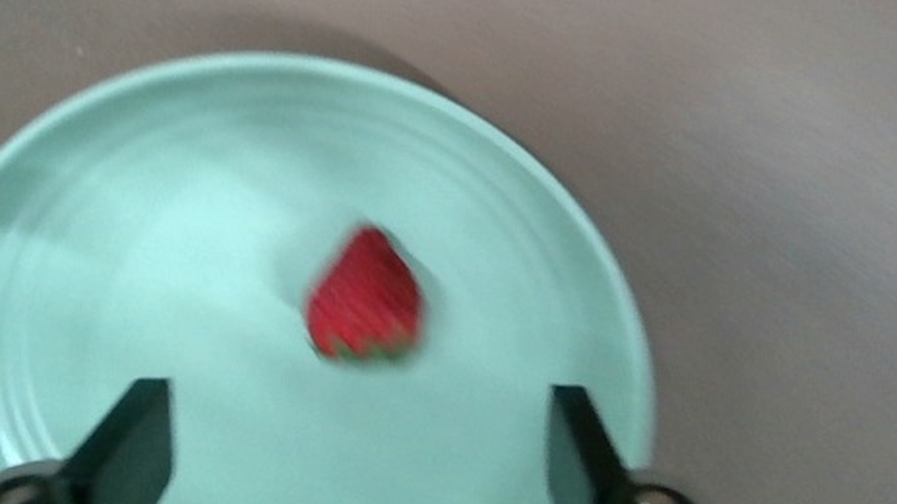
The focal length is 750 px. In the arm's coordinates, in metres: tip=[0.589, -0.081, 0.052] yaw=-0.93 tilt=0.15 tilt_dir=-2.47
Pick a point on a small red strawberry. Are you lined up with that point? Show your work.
Small red strawberry: at (365, 309)
Going straight down, the gripper lands at: (366, 367)
Error right in the picture ~ 0.000 m
Error up in the picture ~ 0.015 m
Picture right, in the arm's axes = (cos(yaw), sin(yaw)) = (cos(-0.93), sin(-0.93)) = (0.598, -0.802)
Picture up, in the arm's axes = (-sin(yaw), cos(yaw)) = (0.802, 0.598)
Move = error right * picture right + error up * picture up = 0.000 * (0.598, -0.802) + 0.015 * (0.802, 0.598) = (0.012, 0.009) m
New position = tip + move = (0.589, -0.081) + (0.012, 0.009) = (0.601, -0.072) m
Distance to move = sqrt(0.012**2 + 0.009**2) = 0.015 m
Lined up (within 0.02 m)? 0.015 < 0.02, so yes
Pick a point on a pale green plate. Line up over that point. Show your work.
Pale green plate: at (154, 229)
Going straight down, the gripper lands at: (366, 367)
Error right in the picture ~ -0.058 m
Error up in the picture ~ 0.031 m
Picture right, in the arm's axes = (cos(yaw), sin(yaw)) = (cos(-0.93), sin(-0.93)) = (0.598, -0.802)
Picture up, in the arm's axes = (-sin(yaw), cos(yaw)) = (0.802, 0.598)
Move = error right * picture right + error up * picture up = -0.058 * (0.598, -0.802) + 0.031 * (0.802, 0.598) = (-0.010, 0.065) m
New position = tip + move = (0.589, -0.081) + (-0.010, 0.065) = (0.579, -0.016) m
Distance to move = sqrt((-0.010)**2 + 0.065**2) = 0.066 m
Lined up already (within 0.02 m)? 0.066 >= 0.02, so no
